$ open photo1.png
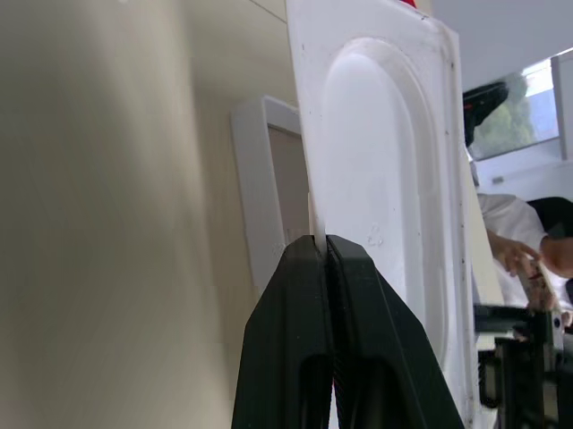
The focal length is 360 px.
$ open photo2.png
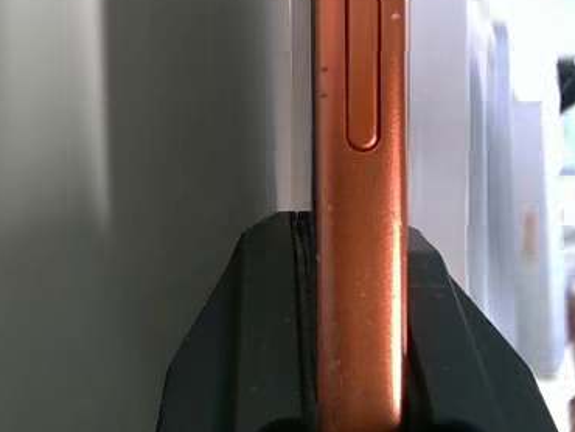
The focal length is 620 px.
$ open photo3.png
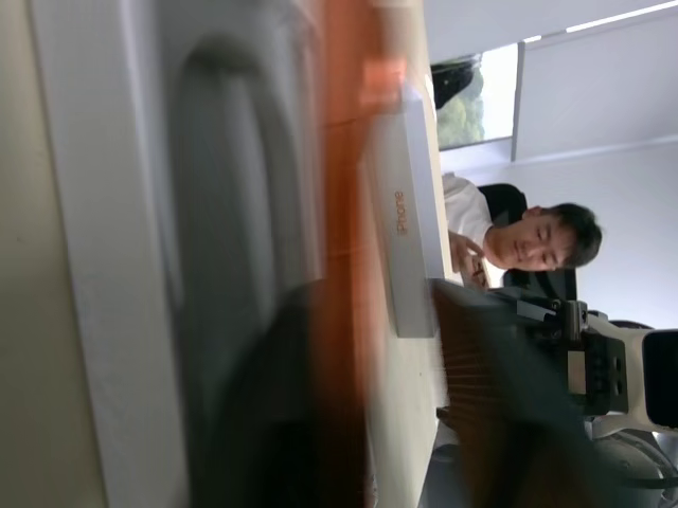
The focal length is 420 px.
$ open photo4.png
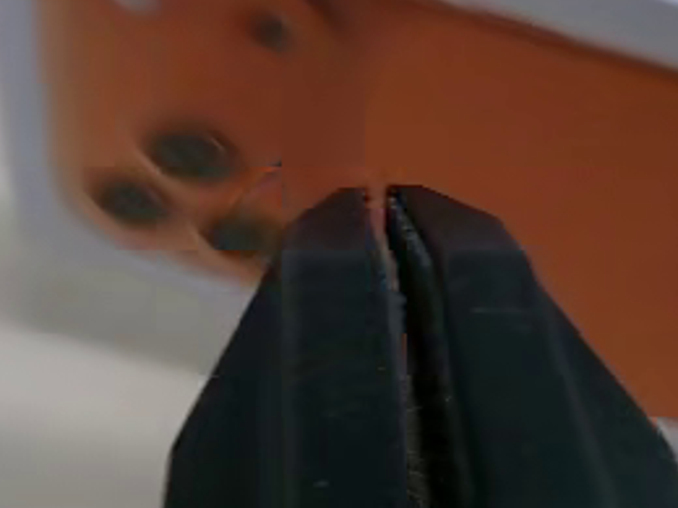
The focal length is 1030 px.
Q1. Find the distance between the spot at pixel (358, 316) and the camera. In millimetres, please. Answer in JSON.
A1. {"value_mm": 71}

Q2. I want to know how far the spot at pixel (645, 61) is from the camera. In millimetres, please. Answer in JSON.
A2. {"value_mm": 130}

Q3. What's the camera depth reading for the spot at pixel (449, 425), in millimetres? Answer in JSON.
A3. {"value_mm": 64}

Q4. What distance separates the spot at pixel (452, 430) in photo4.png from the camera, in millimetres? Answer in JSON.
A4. {"value_mm": 64}

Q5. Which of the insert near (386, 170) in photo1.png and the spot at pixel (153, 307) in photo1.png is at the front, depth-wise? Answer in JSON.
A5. {"value": "spot at pixel (153, 307) in photo1.png"}

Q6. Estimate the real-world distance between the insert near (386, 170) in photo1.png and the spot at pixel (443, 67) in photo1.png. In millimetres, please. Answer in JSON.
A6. {"value_mm": 60}

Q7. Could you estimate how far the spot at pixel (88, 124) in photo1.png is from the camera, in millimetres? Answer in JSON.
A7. {"value_mm": 114}

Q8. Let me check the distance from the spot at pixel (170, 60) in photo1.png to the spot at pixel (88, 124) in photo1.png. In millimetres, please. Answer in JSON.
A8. {"value_mm": 52}

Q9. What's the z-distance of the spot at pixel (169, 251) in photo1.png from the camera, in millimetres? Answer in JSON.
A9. {"value_mm": 128}

